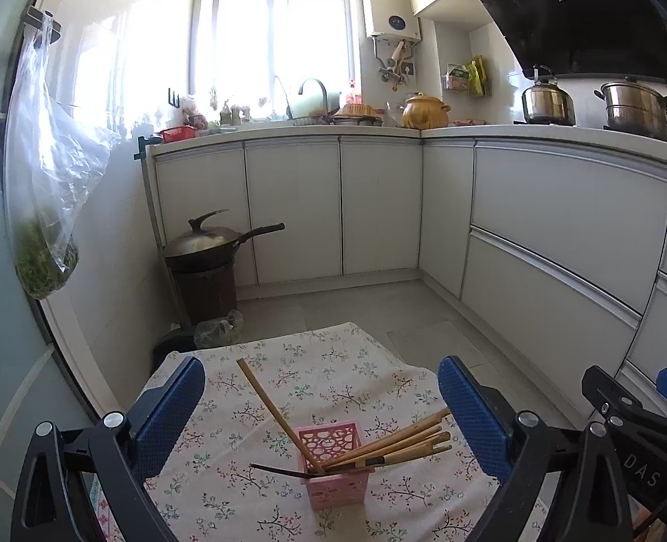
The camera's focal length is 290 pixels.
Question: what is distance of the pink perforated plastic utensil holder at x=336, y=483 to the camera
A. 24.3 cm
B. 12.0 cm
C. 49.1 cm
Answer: A

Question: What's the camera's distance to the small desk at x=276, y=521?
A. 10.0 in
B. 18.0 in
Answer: A

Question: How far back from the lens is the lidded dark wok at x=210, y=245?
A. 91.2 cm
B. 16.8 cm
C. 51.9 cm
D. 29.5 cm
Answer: A

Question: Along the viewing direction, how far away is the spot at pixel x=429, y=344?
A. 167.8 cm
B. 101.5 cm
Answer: B

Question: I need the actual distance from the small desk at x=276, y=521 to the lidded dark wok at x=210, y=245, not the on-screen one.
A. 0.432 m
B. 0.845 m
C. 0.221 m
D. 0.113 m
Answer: B

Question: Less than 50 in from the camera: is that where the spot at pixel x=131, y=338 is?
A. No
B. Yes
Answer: B

